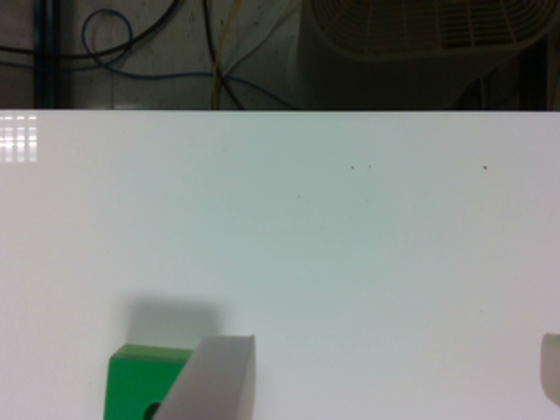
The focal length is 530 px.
Estimate how far from the lens the surface at column 88, row 368 is.
37.4 cm.
From the camera, how far is the surface at column 126, row 371?
33.9 cm.
Which one is farther, camera-wise: the surface at column 76, row 287 or the surface at column 56, row 25?
The surface at column 56, row 25.
Of the surface at column 308, row 252 and the surface at column 191, row 81, which sits deeper in the scene?
The surface at column 191, row 81.
